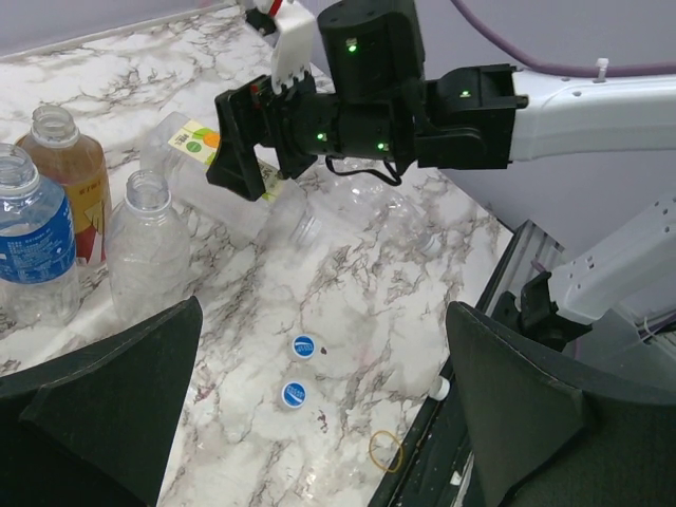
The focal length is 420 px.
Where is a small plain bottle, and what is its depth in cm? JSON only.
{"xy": [149, 238], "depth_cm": 31.2}
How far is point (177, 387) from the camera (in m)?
0.128
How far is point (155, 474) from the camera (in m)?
0.113
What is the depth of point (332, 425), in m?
0.466
